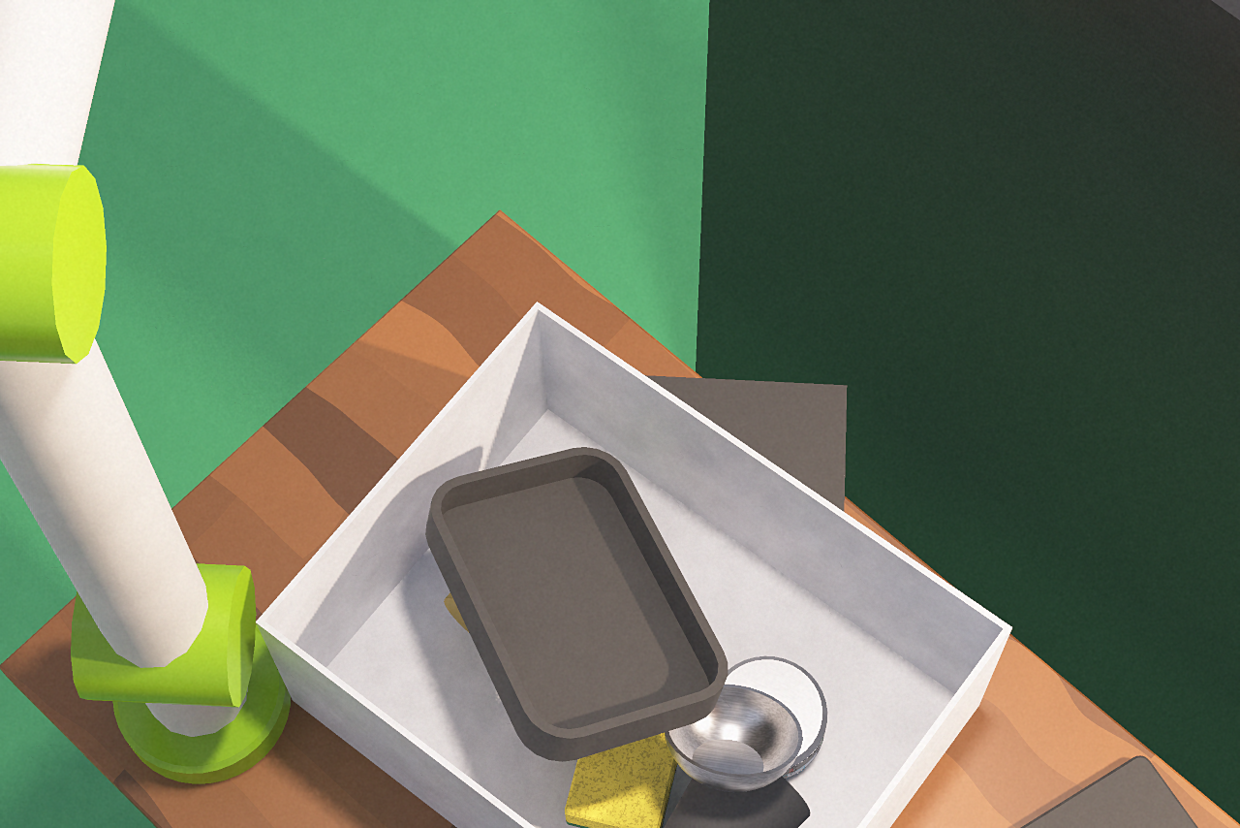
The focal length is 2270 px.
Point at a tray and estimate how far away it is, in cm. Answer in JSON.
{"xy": [574, 603], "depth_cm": 155.8}
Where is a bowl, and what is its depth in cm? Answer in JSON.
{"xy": [738, 742], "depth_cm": 155.4}
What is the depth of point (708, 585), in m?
1.690
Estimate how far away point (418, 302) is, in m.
1.796
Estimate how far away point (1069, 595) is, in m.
2.237
